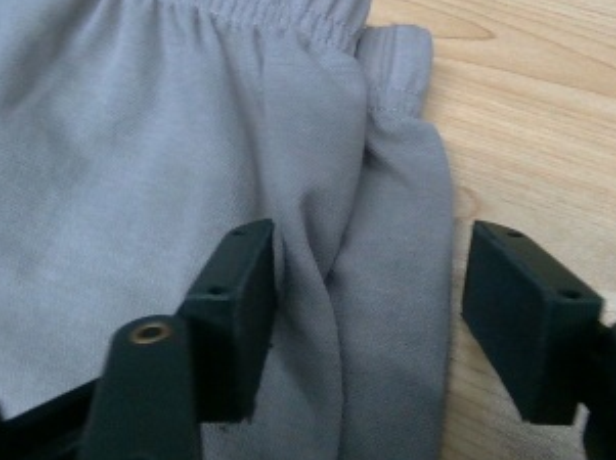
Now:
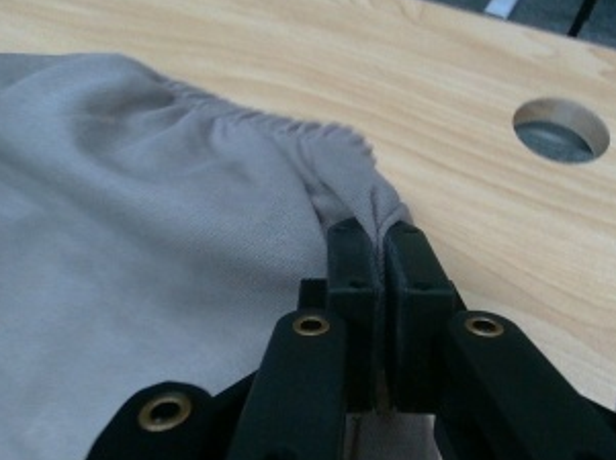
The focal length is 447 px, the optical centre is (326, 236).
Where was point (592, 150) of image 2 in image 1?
out of view
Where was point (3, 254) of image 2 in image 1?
out of view
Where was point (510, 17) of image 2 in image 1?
out of view
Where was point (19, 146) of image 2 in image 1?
out of view
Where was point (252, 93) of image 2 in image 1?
out of view
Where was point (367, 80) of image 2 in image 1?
out of view
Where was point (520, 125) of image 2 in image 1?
out of view
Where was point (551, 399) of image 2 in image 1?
on the gripper
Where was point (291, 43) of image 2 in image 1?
out of view
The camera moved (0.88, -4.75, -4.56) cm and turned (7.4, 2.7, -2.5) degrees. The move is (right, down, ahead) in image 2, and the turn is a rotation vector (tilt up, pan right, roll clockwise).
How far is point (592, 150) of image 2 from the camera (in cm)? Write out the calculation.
In image 1: out of view, so can't triangulate
Depth ≈ 23.7 cm
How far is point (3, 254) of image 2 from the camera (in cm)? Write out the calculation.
In image 1: out of view, so can't triangulate
Depth ≈ 12.8 cm
